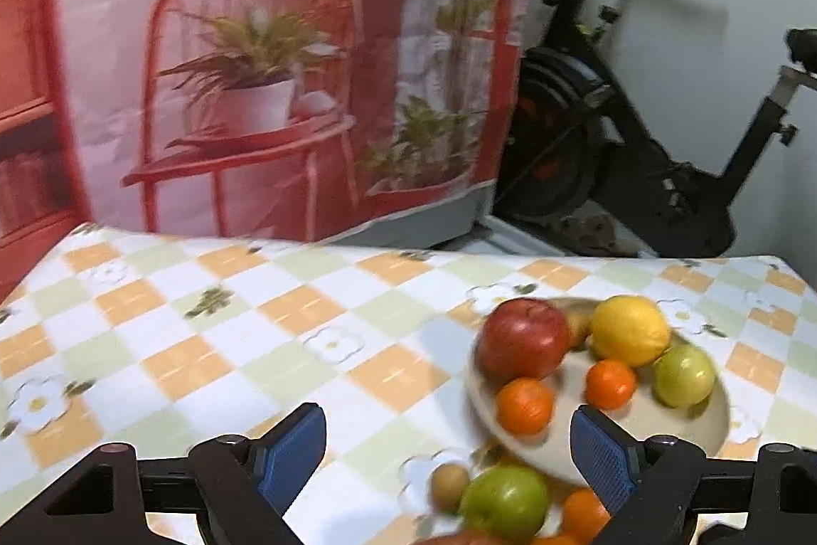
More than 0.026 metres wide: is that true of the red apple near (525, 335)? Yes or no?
Yes
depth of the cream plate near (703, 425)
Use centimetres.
34.2 centimetres
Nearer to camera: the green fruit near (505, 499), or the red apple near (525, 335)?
The green fruit
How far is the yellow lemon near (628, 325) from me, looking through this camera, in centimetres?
37.2 centimetres
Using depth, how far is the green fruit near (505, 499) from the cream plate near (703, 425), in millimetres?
183 millimetres
